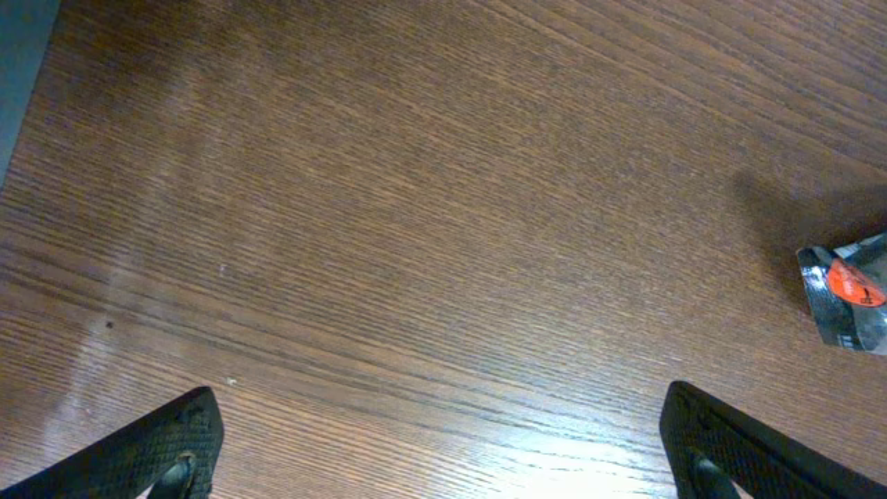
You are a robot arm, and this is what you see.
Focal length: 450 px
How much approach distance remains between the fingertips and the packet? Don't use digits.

nine centimetres

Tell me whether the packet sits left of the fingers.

no

